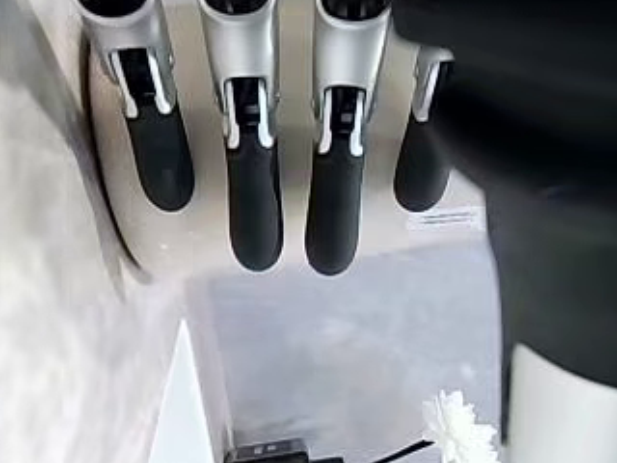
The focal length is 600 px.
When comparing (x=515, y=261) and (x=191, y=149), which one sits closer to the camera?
(x=515, y=261)

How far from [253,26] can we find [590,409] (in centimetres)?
9.3

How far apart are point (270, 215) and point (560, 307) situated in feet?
0.294

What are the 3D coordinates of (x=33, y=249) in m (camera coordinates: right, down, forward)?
(-0.045, 0.003, 0.101)

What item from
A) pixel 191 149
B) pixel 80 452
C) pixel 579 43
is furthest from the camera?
pixel 191 149

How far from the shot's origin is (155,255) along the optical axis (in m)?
0.166

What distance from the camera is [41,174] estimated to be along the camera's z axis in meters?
0.109

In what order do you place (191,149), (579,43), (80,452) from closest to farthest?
(579,43), (80,452), (191,149)

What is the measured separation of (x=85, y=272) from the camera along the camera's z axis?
0.425 feet

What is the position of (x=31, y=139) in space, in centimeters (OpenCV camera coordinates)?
(-4.6, -1.5, 10.6)

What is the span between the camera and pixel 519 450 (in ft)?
0.293

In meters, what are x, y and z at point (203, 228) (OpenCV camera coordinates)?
(-0.028, -0.001, 0.162)

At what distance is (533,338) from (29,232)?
7.9 centimetres

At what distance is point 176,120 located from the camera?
14.4cm

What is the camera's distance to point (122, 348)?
0.497 feet

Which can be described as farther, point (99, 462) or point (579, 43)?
point (99, 462)

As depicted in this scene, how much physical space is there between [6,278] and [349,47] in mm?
75

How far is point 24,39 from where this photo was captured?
0.106m

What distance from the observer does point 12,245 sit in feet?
0.305

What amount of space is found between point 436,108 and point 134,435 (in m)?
0.120

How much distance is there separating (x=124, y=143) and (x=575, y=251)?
0.118m

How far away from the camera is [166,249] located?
0.166 m

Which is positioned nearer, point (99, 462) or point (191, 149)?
point (99, 462)
